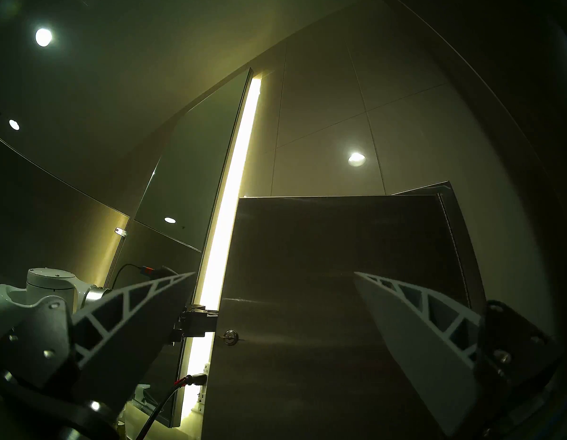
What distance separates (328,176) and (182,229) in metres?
0.504

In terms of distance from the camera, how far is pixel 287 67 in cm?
101.2

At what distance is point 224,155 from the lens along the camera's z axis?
0.809 m

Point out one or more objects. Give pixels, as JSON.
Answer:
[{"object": "small brass key", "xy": [230, 335]}]

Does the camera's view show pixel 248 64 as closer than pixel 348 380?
No

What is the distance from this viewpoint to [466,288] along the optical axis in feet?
1.088

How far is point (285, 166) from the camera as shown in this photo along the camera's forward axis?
69.7cm

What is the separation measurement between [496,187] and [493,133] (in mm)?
133

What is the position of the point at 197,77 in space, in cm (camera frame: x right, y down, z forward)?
(-56.2, -93.3, 138.4)

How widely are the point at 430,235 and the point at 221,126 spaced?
2.882ft

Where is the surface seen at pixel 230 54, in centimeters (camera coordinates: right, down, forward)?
(-32.1, -100.7, 127.8)

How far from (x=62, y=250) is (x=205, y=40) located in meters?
1.356

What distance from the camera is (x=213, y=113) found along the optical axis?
42.62 inches

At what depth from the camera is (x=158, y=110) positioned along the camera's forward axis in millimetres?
1567

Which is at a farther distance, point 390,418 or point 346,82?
point 346,82

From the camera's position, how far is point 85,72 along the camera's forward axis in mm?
1210

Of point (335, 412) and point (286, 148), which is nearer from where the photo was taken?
point (335, 412)

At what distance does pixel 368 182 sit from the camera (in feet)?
1.705
